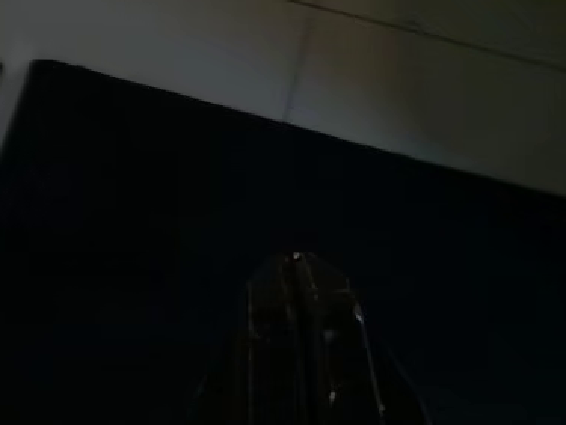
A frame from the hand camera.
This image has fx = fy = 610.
From where the picture was taken, point (210,86) is about 81 cm away.
From the viewpoint of this photo, point (39,219) is 73 cm away.
Measured point to point, point (33,70) and point (39,219) are 21 cm apart.
